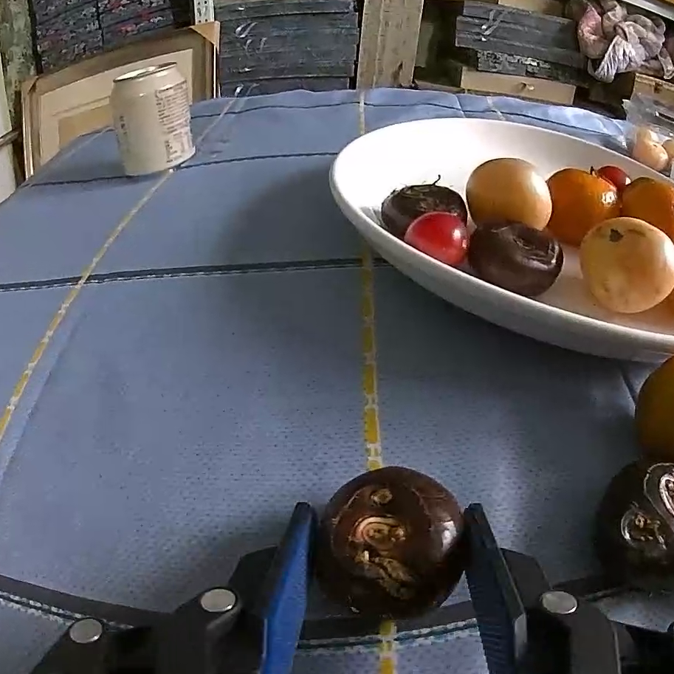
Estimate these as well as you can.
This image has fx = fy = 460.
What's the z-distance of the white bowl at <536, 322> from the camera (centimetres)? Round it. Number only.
15
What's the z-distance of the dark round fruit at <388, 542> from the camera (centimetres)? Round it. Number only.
11
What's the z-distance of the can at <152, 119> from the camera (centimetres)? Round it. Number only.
26
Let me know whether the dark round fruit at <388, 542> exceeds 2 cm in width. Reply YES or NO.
YES
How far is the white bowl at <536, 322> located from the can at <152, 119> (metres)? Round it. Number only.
0.32
